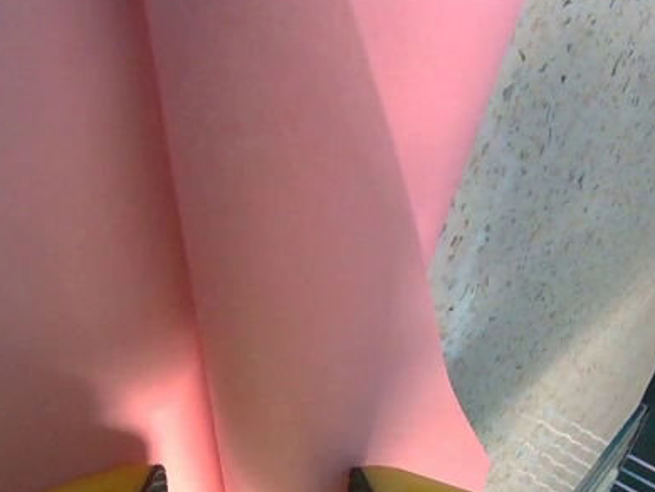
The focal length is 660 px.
is the point at (560, 370) nearer to camera compared to the point at (610, 27)
=> No.
is the point at (76, 177) nearer to camera compared to the point at (583, 182)
=> Yes.
is the point at (301, 54) nearer to camera compared to the point at (383, 41)
=> Yes.
Estimate the camera's range to the point at (83, 71). Answer in mm.
=> 59 millimeters.
